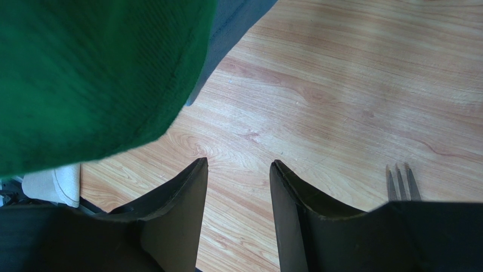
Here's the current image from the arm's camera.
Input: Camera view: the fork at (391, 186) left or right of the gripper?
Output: right
